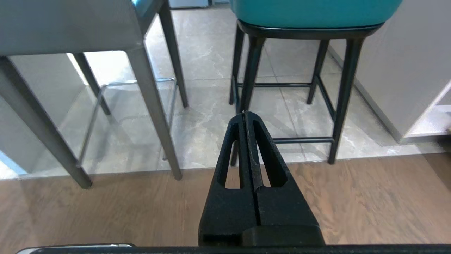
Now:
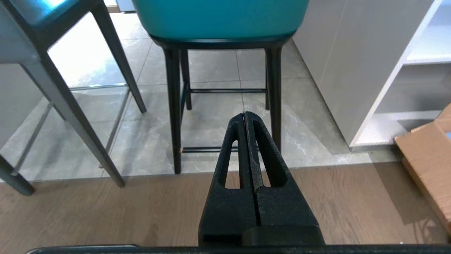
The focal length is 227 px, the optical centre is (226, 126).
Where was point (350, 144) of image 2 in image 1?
[404, 135]
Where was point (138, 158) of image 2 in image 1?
[190, 152]
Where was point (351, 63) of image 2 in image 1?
[407, 56]
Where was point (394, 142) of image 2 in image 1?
[448, 133]
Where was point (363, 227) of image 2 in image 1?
[426, 215]
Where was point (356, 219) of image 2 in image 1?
[417, 207]
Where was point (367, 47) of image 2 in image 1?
[431, 39]
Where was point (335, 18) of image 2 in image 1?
hidden
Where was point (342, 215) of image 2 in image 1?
[402, 203]
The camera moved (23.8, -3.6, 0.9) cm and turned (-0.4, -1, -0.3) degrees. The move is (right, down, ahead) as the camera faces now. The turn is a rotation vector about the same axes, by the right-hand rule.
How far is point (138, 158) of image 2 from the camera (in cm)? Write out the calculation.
In image 1: (190, 152)
Lens distortion: small
With the camera's turn undone = (190, 152) rotated by (0.4, 1, 0.3) degrees = (194, 150)
Shift in x = 194 − 138 = 56 px
Pixels from centre = 194 − 226 = -32 px
Depth = (focal length × move right − pixels from centre × move ahead) ÷ shift = (227 × 23.8 − (-32) × 0.9) ÷ 56 = (5402.6 − (-28.8)) ÷ 56 = 5431.4 ÷ 56 = 97.0 cm
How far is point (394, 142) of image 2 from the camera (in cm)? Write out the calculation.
In image 1: (448, 133)
Lens distortion: small
With the camera's turn undone = (448, 133) rotated by (0.4, 1, 0.3) degrees = (456, 133)
Shift in x = 456 − 394 = 62 px
Pixels from centre = 456 − 226 = 230 px
Depth = (focal length × move right − pixels from centre × move ahead) ÷ shift = (227 × 23.8 − 230 × 0.9) ÷ 62 = (5402.6 − 207) ÷ 62 = 5195.6 ÷ 62 = 83.8 cm
